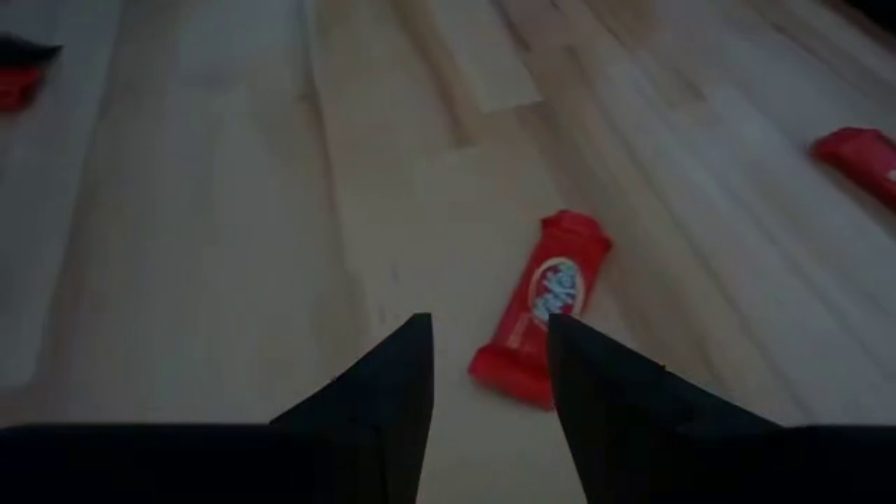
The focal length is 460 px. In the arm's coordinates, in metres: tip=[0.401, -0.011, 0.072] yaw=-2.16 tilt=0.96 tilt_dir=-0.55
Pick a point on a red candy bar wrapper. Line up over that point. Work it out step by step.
Red candy bar wrapper: at (508, 366)
Spot straight below the gripper: (492, 422)
Error right in the image ≈ 0.007 m
Error up in the image ≈ 0.019 m
Image right, in the arm's axes = (cos(yaw), sin(yaw)) = (cos(-2.16), sin(-2.16)) = (-0.556, -0.831)
Image up, in the arm's axes = (-sin(yaw), cos(yaw)) = (0.831, -0.556)
Move = error right * image right + error up * image up = 0.007 * (-0.556, -0.831) + 0.019 * (0.831, -0.556) = (0.012, -0.016) m
Goal = tip + move = (0.401, -0.011) + (0.012, -0.016) = (0.413, -0.027) m
Length of the move = sqrt(0.012^2 + (-0.016)^2) = 0.02000 m
Lined up to begin with (within 0.02 m)? 0.02000 >= 0.02, so no
